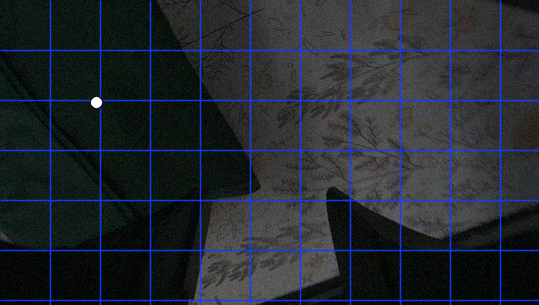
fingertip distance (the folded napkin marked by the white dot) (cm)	11.7
